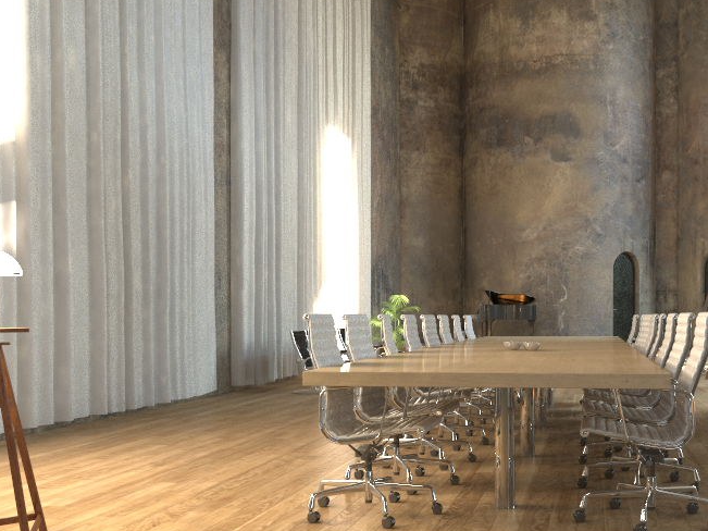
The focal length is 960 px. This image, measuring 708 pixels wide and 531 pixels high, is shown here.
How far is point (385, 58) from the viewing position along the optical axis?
75.5 ft

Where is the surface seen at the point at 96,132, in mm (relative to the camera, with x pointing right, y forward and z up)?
(-2399, 9305, 1233)

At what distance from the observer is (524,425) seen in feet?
21.9

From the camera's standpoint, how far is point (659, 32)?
24.8 metres

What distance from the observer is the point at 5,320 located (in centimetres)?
785

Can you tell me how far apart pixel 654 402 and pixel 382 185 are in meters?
16.7

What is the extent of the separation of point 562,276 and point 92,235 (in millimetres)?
15873

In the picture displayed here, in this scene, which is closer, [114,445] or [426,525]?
[426,525]

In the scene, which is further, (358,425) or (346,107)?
(346,107)

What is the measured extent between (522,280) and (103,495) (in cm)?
1898

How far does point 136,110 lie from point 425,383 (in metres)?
6.84

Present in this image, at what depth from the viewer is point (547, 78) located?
23.5 m

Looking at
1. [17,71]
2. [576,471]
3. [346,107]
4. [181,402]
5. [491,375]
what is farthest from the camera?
[346,107]

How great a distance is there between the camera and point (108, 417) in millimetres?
9726

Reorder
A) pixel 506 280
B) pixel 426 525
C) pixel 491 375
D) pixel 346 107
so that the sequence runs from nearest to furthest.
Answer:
pixel 491 375, pixel 426 525, pixel 346 107, pixel 506 280

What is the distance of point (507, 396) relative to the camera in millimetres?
4897

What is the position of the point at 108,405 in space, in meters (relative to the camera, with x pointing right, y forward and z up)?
(-2.38, 9.42, -1.36)

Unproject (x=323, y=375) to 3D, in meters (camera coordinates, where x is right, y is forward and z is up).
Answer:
(-0.13, 4.25, -0.49)

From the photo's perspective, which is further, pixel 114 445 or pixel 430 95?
pixel 430 95

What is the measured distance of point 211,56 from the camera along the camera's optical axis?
40.2ft

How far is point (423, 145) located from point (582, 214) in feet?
14.7

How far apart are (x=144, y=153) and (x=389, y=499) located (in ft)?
20.4

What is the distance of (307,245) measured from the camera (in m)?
15.8
